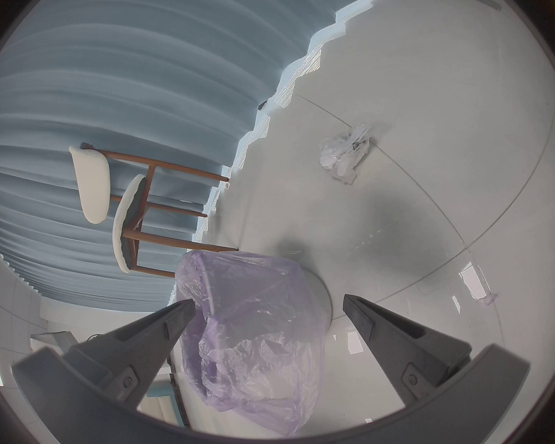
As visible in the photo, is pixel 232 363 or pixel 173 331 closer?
pixel 173 331

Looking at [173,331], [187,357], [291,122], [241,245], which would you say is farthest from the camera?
[241,245]

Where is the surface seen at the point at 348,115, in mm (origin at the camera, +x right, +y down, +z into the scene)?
(170, -254, 326)

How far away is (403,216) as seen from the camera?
0.23 meters

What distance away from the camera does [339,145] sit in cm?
27.1

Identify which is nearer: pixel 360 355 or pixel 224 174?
pixel 360 355

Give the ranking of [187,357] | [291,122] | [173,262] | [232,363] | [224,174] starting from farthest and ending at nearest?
[173,262] > [224,174] > [291,122] > [187,357] > [232,363]

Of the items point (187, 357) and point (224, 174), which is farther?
point (224, 174)

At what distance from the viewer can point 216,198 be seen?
933 mm

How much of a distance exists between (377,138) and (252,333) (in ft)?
1.22

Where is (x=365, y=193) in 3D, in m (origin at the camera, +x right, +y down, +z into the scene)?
(0.165, -0.053, 0.282)

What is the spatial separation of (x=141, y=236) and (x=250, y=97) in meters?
0.68

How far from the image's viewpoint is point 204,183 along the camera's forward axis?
0.81 metres

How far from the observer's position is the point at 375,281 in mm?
242

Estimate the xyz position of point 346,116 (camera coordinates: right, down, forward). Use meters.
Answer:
(0.167, -0.250, 0.328)

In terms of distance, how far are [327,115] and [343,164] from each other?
8.12 inches

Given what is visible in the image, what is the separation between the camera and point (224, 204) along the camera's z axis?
812 millimetres

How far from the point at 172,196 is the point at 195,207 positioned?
167 millimetres

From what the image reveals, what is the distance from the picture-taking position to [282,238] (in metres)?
0.44

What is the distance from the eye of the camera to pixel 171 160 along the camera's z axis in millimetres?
675

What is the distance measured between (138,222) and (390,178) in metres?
0.78

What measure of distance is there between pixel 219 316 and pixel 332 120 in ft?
1.50

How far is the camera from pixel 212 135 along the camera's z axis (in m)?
0.66
